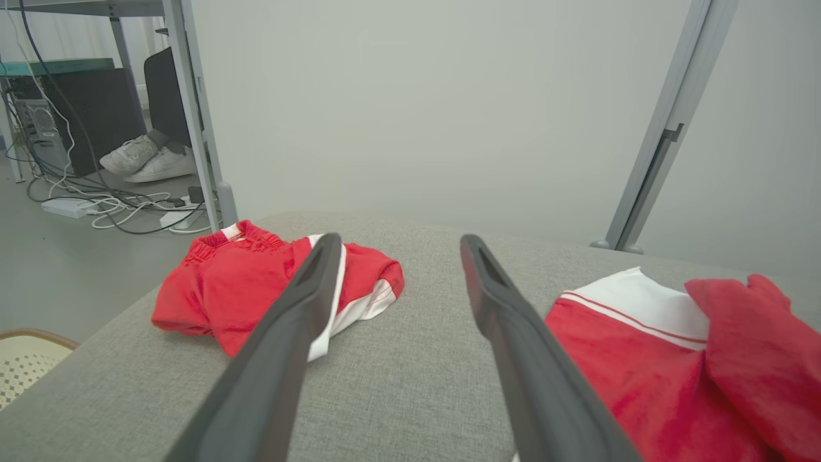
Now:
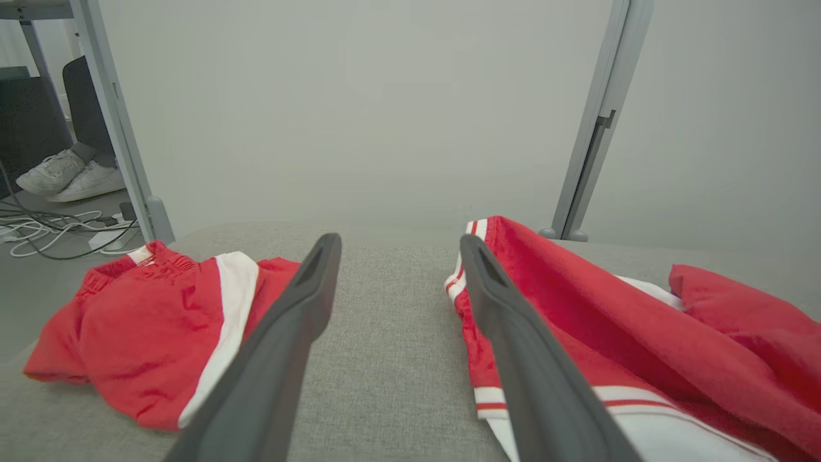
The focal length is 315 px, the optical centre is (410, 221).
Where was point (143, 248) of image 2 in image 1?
[230, 226]
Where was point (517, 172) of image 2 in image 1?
[574, 181]
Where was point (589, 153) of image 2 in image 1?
[651, 166]
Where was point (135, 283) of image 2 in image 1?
[244, 253]
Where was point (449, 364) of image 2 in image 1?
hidden
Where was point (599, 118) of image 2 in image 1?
[665, 131]
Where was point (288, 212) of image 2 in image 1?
[344, 205]
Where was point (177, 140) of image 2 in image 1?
[250, 132]
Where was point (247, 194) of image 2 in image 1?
[308, 185]
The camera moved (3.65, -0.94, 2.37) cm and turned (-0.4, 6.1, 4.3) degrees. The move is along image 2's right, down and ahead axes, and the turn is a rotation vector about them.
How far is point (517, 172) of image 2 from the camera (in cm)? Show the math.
Match in image 1: (574, 181)
Lens distortion: small
Without the rotation = (574, 181) rotated by (0.4, -6.1, -4.3) degrees = (530, 170)
Shift in x = 530 - 517 = 13 px
Pixels from centre = 530 - 410 = 120 px
Depth = (focal length * move right - pixels from centre * move ahead) / shift = (315 * 3.65 - 120 * 2.37) / 13 = (1149.75 - 284.4) / 13 = 865.35 / 13 = 66.6 cm
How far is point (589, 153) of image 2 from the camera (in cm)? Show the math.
Match in image 1: (651, 166)
Lens distortion: small
Without the rotation = (651, 166) rotated by (0.4, -6.1, -4.3) degrees = (598, 152)
Shift in x = 598 - 589 = 9 px, too small to triangulate
Estimated depth: about 64.0 cm
